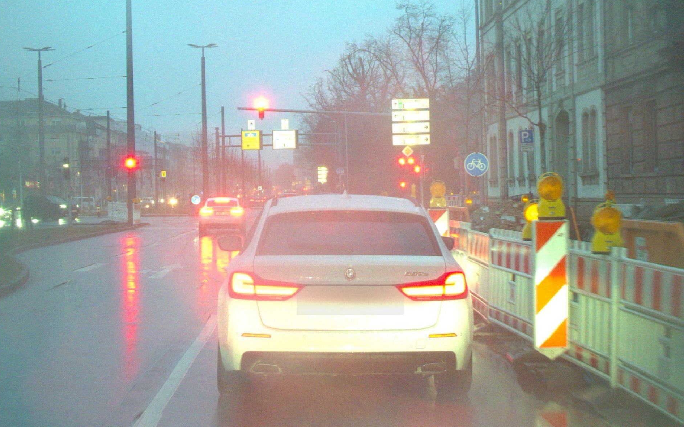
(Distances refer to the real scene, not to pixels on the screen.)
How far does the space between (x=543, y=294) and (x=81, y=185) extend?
52838mm

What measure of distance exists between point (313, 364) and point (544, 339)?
2.79 metres

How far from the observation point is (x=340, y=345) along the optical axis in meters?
7.74

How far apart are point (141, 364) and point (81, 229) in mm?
42027

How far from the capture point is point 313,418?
7.69 metres

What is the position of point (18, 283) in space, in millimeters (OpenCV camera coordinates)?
(-4850, 1049, 18580)

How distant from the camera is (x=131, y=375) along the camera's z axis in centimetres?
755

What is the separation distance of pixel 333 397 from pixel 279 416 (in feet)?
1.16

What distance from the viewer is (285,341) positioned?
772cm

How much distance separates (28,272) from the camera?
2166cm

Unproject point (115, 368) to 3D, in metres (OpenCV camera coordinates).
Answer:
(-1.43, 0.98, 7.85)

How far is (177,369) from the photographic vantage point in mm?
7659

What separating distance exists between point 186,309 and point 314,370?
88cm

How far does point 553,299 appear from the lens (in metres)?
9.83

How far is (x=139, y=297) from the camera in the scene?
7670mm

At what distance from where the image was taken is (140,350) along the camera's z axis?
25.0ft

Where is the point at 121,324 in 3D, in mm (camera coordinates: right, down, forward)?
(-1351, 679, 7590)

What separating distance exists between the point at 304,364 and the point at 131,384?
1071mm
